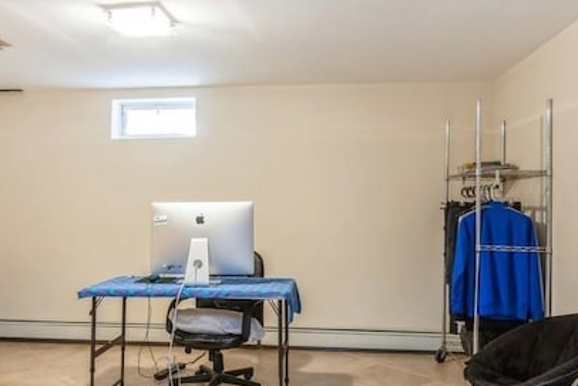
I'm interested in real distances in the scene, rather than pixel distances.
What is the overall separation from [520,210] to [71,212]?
3.88 m

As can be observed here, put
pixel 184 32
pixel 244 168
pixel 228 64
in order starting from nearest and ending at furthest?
pixel 184 32 → pixel 228 64 → pixel 244 168

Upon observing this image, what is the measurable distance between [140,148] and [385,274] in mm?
2525

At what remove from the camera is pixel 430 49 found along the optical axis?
11.6ft

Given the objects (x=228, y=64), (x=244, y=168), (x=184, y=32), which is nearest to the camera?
(x=184, y=32)

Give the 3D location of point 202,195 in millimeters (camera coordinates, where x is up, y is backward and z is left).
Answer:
(-27, -4624, 798)

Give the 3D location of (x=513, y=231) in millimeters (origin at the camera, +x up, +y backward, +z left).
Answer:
(-258, -3425, -1492)

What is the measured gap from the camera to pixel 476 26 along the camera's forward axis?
3.09 meters

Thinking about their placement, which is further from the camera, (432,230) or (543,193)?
(432,230)

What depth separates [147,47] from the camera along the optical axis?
3474 millimetres

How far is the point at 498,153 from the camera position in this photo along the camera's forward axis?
4.34 metres

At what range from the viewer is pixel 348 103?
455 centimetres

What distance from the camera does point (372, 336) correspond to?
4492 millimetres

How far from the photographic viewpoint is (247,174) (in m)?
4.61

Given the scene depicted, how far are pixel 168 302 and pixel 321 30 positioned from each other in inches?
111

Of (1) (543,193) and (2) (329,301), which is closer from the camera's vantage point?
(1) (543,193)

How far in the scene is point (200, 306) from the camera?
150 inches

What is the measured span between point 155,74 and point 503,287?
311 centimetres

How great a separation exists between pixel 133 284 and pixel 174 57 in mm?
1684

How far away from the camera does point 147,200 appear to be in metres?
4.66

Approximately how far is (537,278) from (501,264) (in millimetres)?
226

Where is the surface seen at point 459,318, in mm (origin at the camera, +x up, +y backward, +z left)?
(-887, -3605, -1200)
